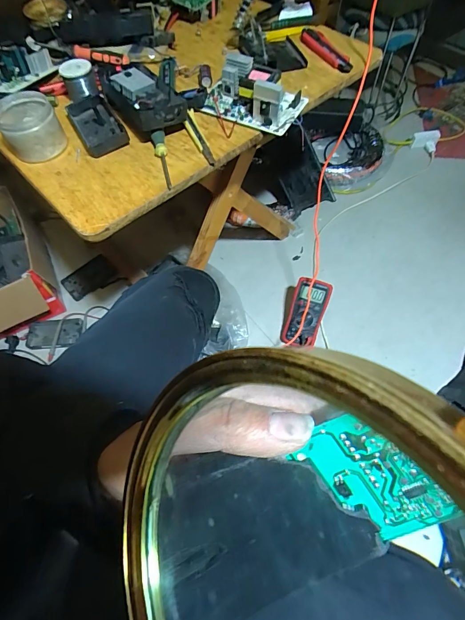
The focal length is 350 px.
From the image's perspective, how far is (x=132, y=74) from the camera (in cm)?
55.9

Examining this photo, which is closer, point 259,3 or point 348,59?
point 348,59

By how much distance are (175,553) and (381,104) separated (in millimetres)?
1603

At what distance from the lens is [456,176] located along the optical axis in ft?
4.053

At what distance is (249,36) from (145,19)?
190 millimetres

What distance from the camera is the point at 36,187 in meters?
0.505

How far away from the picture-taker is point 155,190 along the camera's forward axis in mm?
485

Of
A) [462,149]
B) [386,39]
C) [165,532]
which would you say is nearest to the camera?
[165,532]

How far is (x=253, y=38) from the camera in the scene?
62.6cm

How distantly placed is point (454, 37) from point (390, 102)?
480 mm

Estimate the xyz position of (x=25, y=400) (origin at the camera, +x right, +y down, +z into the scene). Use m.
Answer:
(-0.146, 0.063, 0.243)

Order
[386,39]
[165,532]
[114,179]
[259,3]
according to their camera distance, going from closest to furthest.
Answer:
[165,532] → [114,179] → [259,3] → [386,39]

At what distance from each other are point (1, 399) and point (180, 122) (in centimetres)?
46.4

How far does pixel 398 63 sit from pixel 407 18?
30.9 centimetres

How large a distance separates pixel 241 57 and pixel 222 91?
0.056 metres

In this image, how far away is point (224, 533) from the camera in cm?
8.3

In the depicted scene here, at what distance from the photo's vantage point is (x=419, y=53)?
1.542 meters

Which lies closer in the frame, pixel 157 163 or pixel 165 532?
pixel 165 532

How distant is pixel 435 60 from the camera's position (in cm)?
153.6

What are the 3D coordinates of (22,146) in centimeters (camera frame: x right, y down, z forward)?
(-30.9, -23.9, 50.7)

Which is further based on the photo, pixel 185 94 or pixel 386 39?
pixel 386 39

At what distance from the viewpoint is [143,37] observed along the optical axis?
2.106 feet

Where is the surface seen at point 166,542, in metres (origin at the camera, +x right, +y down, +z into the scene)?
(-0.016, 0.055, 0.082)
